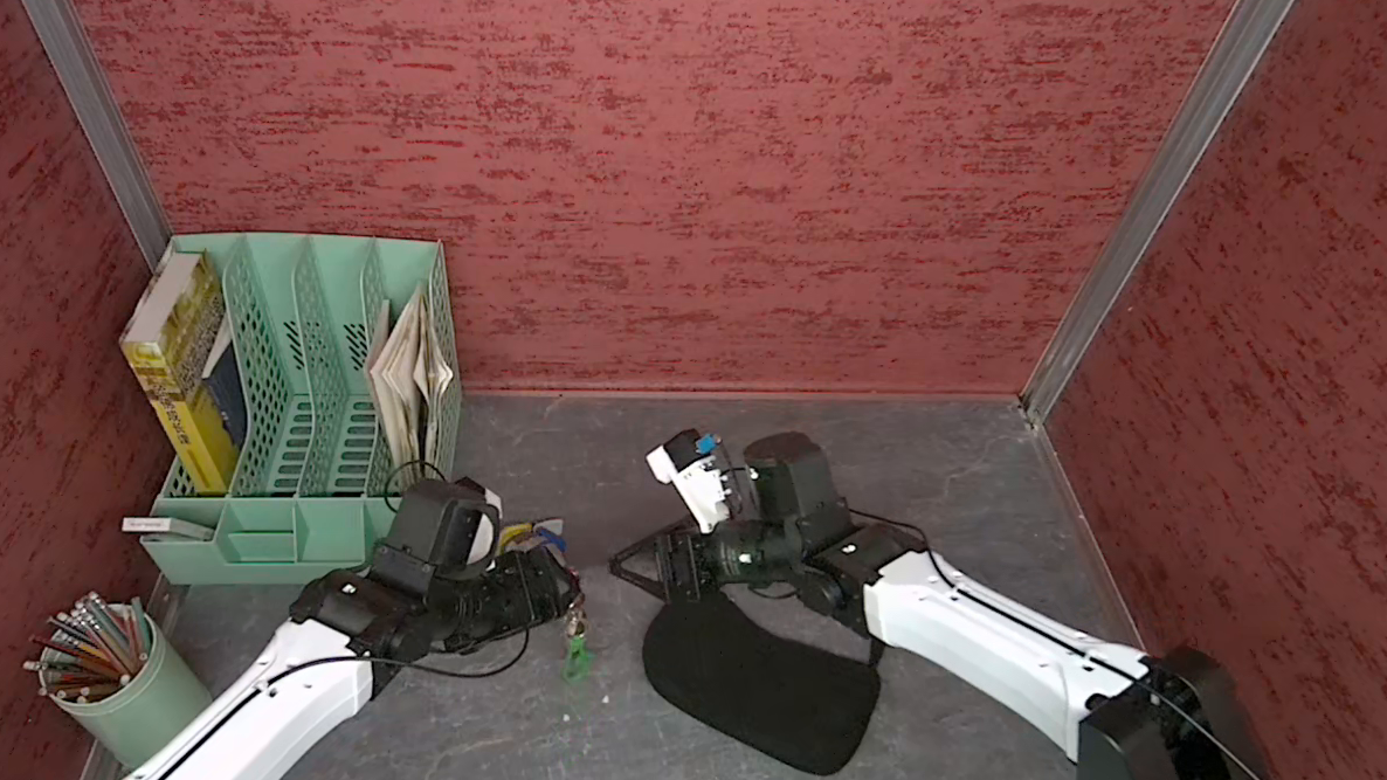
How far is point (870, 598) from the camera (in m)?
0.616
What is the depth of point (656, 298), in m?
1.135
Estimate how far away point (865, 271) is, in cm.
110.8
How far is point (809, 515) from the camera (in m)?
0.675
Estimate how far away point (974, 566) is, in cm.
105.7
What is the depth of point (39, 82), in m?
0.855
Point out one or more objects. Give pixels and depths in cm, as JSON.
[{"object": "yellow book", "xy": [171, 335], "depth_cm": 92.9}, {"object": "pencils bundle in cup", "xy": [87, 648], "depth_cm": 82.5}]
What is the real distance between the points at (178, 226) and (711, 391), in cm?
74.8
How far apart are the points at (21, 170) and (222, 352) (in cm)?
26.7
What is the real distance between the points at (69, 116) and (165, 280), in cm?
18.6
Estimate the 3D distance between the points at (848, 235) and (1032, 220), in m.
0.224
